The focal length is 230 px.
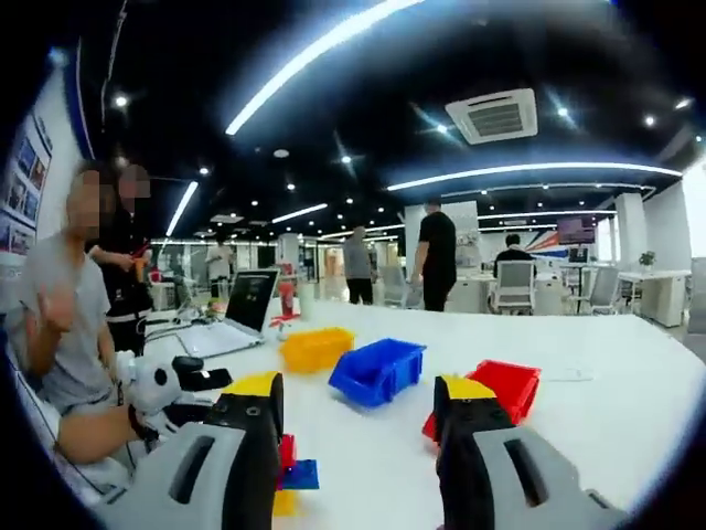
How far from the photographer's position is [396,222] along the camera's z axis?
534.3 cm

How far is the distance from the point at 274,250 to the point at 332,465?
5.512m

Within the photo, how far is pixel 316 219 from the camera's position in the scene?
525.8cm

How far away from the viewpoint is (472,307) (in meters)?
2.924

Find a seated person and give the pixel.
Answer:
[71, 321]

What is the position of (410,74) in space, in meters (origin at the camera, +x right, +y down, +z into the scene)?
(0.500, -1.803, 1.581)

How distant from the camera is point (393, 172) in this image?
381.4 cm

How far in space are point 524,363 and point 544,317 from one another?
20.22 inches

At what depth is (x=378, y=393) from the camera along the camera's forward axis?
1.162 ft

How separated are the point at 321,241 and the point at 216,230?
282.0 centimetres

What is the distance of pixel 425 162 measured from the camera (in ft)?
11.164

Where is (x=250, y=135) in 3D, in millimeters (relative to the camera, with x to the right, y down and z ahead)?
(-1401, -1729, 2466)

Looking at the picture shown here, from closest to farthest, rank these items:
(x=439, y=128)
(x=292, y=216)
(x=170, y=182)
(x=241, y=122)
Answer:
(x=241, y=122) < (x=439, y=128) < (x=170, y=182) < (x=292, y=216)

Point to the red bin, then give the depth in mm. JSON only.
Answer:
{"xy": [502, 388], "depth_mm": 294}

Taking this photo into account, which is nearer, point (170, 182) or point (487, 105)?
point (487, 105)

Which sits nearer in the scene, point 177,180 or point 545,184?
point 177,180

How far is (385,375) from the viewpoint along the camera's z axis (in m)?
0.353

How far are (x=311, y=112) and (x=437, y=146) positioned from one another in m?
1.797

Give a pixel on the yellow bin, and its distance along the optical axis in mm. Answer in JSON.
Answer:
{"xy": [314, 349], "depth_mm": 501}

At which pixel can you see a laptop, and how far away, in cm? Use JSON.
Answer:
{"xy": [242, 315], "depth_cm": 79.5}

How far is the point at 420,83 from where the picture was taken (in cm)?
169.0

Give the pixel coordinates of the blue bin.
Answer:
[378, 370]
